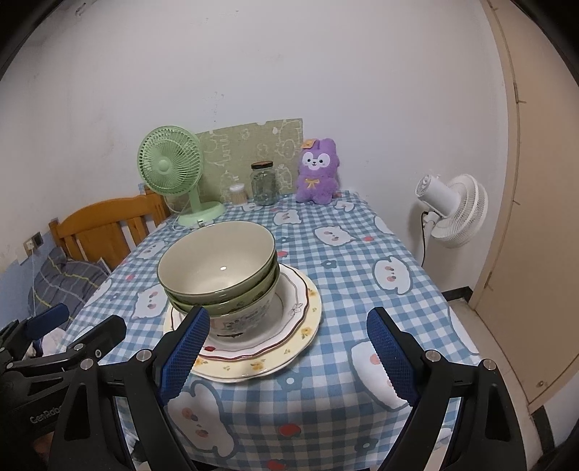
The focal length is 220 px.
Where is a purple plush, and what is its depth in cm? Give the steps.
Location: (318, 162)
Edges: (298, 169), (336, 172)
Apparent span = sqrt((336 - 298)^2 + (172 - 169)^2) = 38 px
Actual span: about 12.2 cm
Depth = focal length * actual span / apparent span = 220 * 12.2 / 38 = 70.6 cm
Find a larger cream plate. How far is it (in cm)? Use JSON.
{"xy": [270, 362], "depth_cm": 19.9}
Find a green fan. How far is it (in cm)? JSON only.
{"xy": [169, 159], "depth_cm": 51.0}
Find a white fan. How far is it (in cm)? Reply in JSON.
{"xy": [459, 203], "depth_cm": 59.2}
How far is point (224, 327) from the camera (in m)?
0.196
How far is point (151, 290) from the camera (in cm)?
38.2
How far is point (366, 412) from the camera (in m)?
0.170
